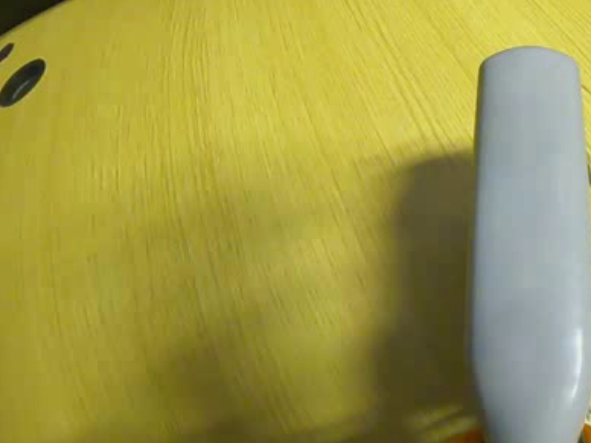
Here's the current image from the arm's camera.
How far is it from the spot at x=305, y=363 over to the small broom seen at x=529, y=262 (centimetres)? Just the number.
12

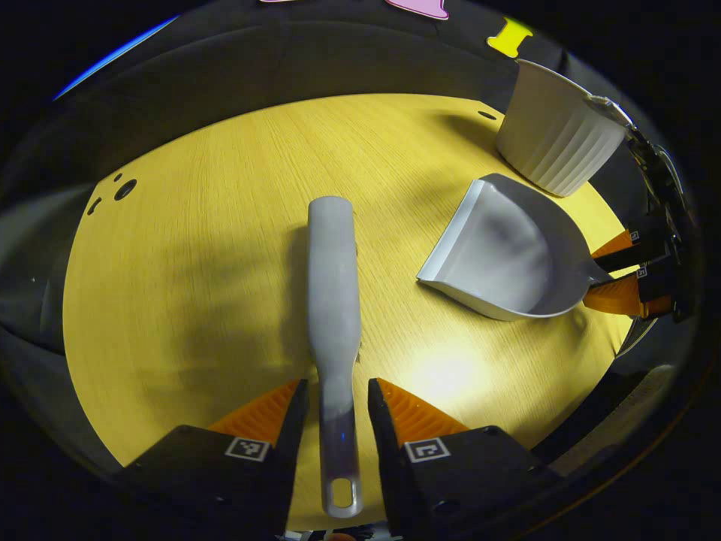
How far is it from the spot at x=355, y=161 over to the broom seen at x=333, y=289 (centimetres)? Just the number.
21

